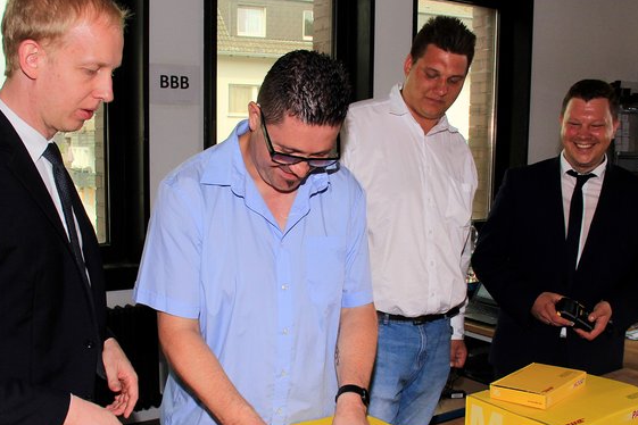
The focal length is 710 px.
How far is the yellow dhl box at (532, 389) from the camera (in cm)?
172.2
